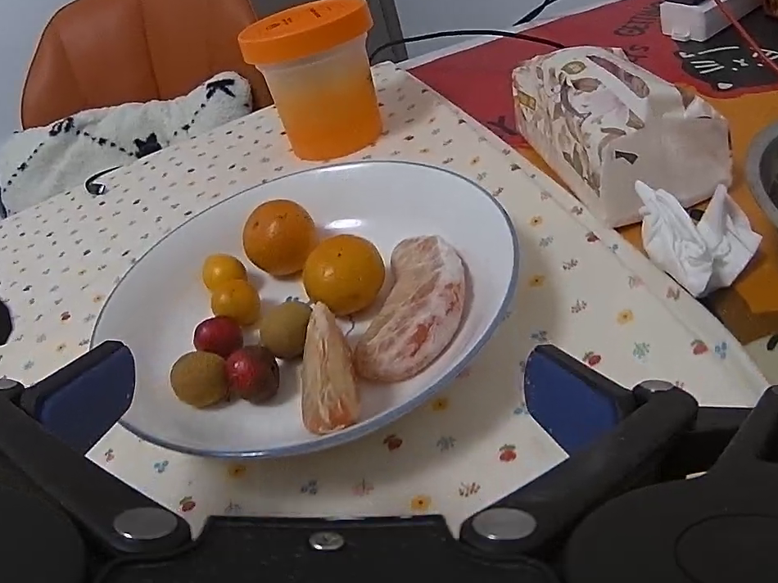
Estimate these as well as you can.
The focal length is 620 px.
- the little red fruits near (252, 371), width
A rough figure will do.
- Approx. 2 cm.
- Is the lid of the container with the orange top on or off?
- The lid is on the container.
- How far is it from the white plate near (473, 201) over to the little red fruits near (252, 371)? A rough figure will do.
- Approx. 13 cm.
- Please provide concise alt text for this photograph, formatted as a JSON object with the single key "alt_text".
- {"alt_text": "A robotic gripper facing a plate of assorted small fruits and peeled citrus segments on a patterned tablecloth."}
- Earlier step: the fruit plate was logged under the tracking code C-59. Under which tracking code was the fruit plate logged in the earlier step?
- Tracking code C-59.
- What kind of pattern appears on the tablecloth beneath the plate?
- The tablecloth has a pattern of small, colourful fruit and flower motifs on a cream background.
